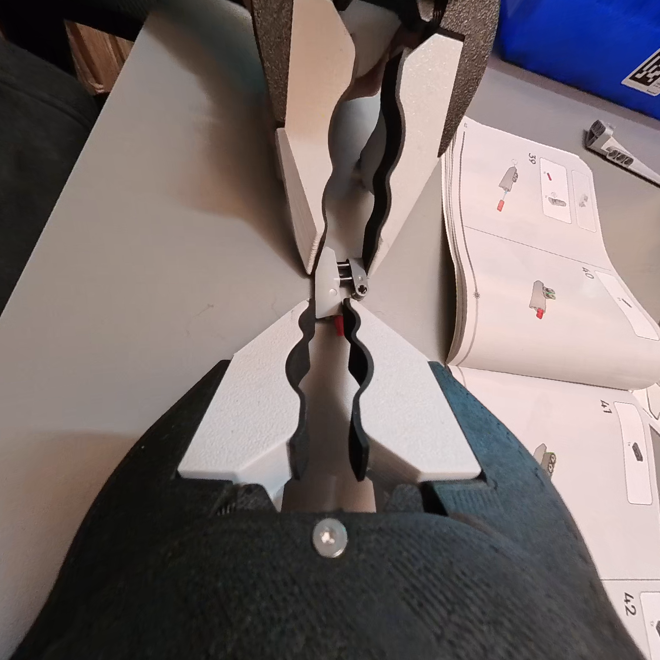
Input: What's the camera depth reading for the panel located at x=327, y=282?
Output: The depth is 15.5cm.
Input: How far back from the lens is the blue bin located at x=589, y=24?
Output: 22.7cm from the camera.
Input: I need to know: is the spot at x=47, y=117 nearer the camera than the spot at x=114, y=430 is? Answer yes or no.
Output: no
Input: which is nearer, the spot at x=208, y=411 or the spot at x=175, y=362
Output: That would be the spot at x=208, y=411.
